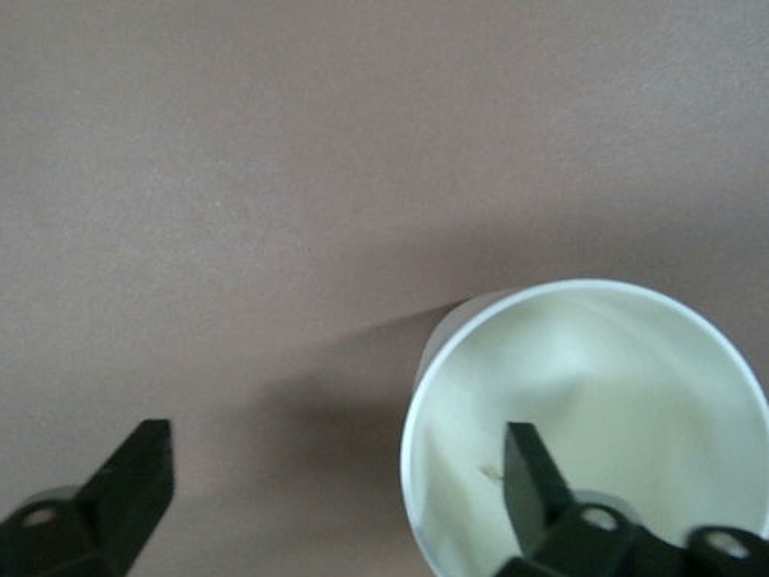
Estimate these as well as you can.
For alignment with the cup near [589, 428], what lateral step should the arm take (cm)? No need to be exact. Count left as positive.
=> -8
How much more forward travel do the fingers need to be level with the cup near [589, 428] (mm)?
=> 25
